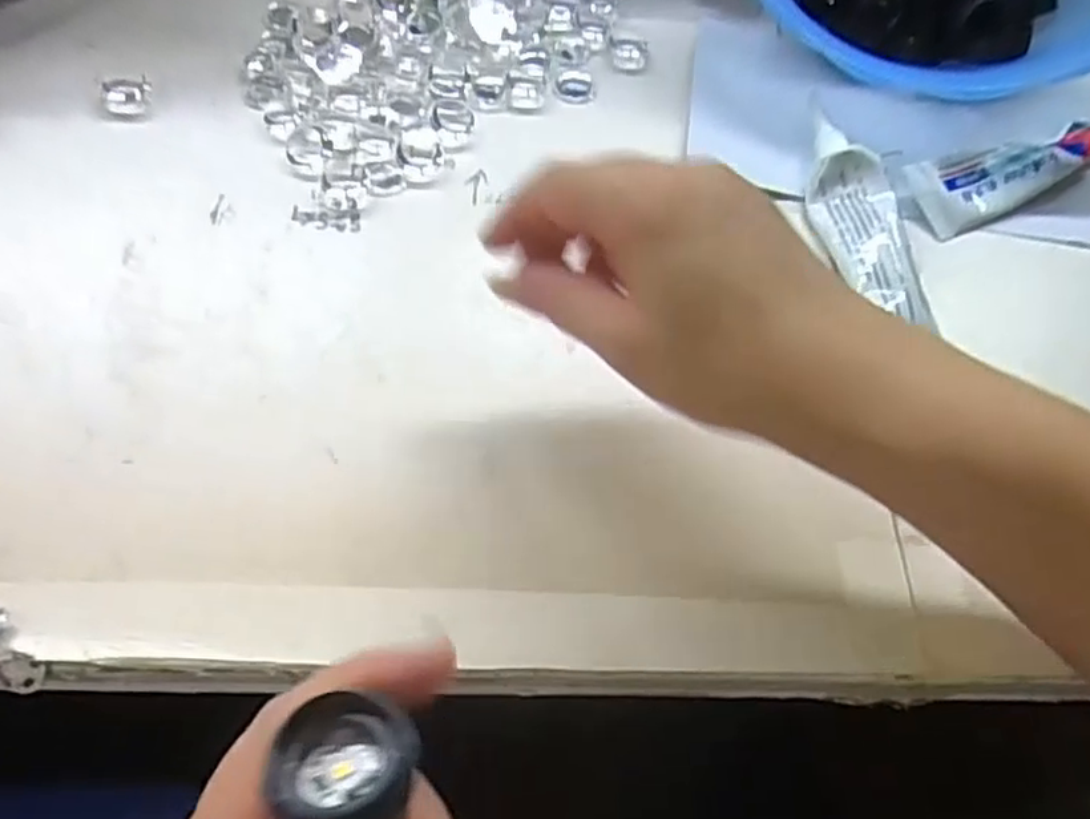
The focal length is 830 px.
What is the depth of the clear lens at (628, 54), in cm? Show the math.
Edge pixels: (609, 56), (648, 56)
True size ≈ 2.0 cm
Size in the image = 648 − 609 = 39 px
Distance from the camera = focal length × true size / size in the image = 830 × 2.0 / 39 = 42.6 cm
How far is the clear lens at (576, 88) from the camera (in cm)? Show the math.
Edge pixels: (553, 86), (594, 86)
True size ≈ 2.0 cm
Size in the image = 594 − 553 = 41 px
Distance from the camera = focal length × true size / size in the image = 830 × 2.0 / 41 = 40.5 cm
